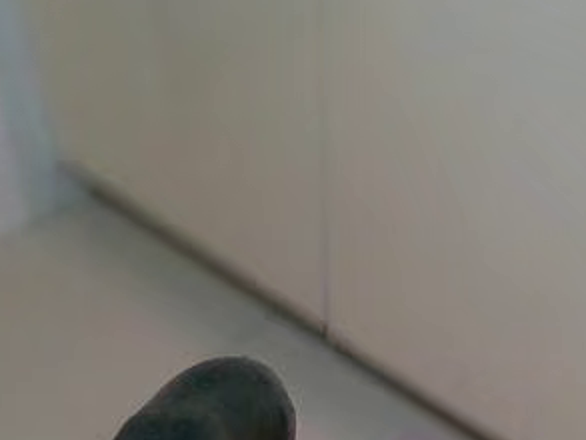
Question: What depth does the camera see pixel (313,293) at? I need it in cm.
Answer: Its depth is about 93.1 centimetres.

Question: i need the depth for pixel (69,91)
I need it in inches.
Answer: Its depth is about 43.1 inches.

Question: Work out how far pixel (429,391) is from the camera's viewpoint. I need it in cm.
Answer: Depth: 87.2 centimetres.

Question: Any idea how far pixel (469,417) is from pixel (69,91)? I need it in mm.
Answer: roughly 650 millimetres

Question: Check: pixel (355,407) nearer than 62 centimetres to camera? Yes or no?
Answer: No.

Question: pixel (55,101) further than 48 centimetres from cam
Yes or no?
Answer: Yes.

